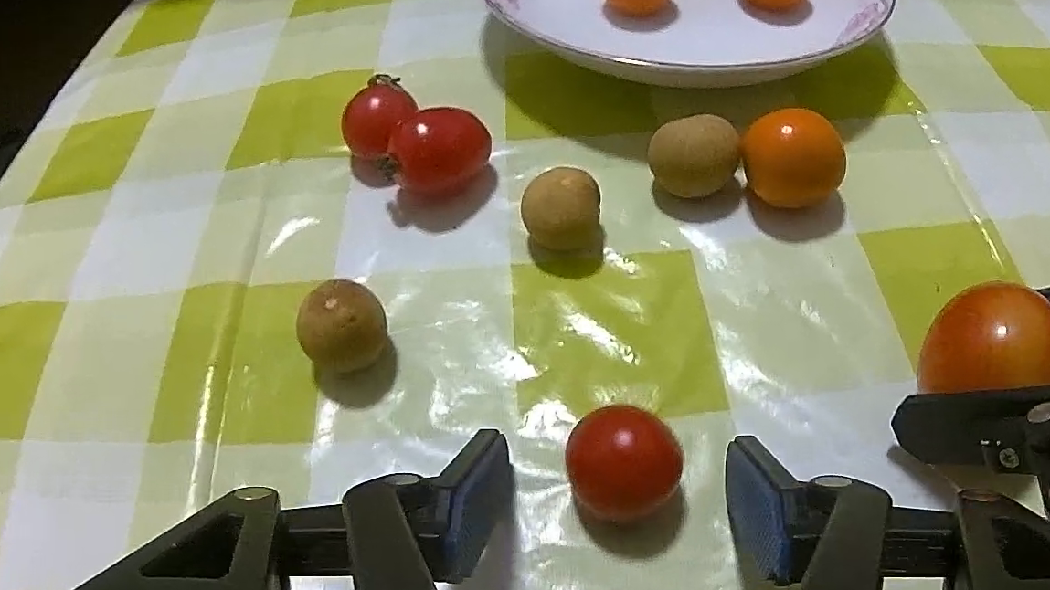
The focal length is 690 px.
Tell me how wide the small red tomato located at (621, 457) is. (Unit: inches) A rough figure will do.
About 1 inch.
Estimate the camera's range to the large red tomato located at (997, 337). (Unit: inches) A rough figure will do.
About 6 inches.
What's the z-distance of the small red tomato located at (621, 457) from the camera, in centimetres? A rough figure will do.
About 14 centimetres.
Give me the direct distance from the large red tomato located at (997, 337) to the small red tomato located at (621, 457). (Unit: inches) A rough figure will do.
About 4 inches.
